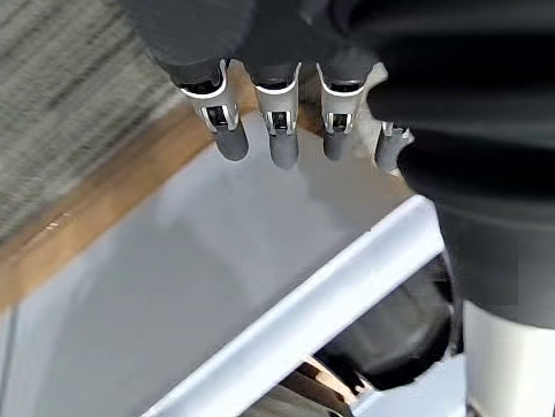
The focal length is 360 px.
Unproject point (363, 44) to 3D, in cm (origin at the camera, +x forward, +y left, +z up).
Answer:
(6.7, -1.6, 3.0)

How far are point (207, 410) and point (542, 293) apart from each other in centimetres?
16.8

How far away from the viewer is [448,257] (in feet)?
0.242

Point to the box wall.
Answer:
(195, 272)

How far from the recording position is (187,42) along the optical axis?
8.3 centimetres

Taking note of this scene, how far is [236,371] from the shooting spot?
0.588 feet

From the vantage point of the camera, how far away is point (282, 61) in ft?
0.298

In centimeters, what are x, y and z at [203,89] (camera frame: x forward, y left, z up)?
(12.3, 2.4, 3.9)

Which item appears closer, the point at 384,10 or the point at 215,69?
the point at 384,10

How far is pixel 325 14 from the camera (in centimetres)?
6.8

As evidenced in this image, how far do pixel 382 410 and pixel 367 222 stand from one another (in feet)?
1.095

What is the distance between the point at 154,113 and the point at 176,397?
38.2cm

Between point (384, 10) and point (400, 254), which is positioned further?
point (400, 254)

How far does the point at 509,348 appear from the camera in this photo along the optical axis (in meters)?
0.066

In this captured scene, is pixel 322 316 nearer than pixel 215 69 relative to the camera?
No

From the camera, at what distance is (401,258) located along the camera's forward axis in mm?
171

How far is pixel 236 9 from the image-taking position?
0.073m

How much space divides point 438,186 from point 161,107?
47.2 cm
